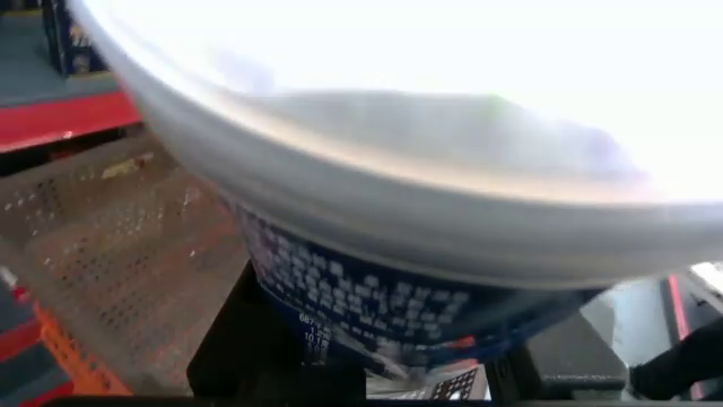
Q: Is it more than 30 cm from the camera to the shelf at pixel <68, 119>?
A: Yes.
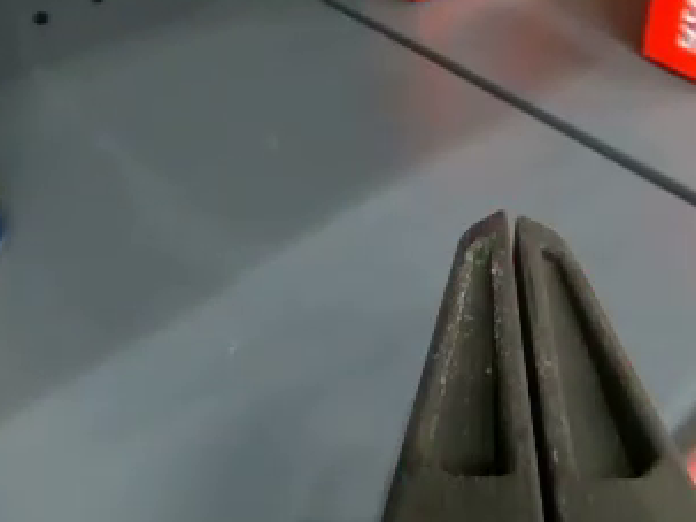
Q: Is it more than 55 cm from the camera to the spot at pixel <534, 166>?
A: No.
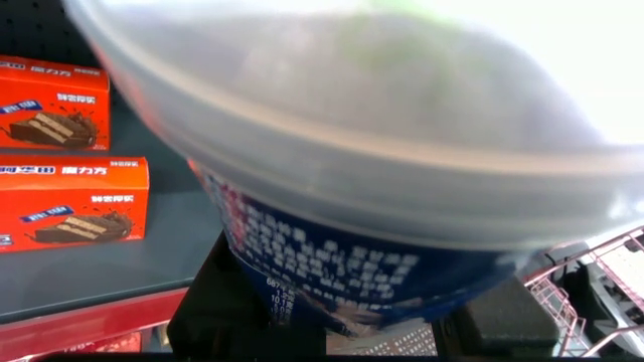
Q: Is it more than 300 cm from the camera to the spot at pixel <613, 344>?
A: No.
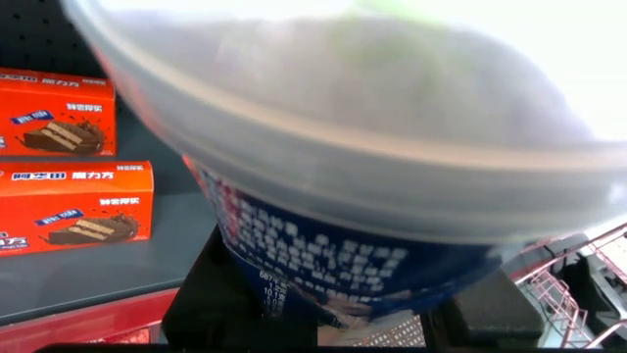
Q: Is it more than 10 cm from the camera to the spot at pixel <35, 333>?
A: Yes.
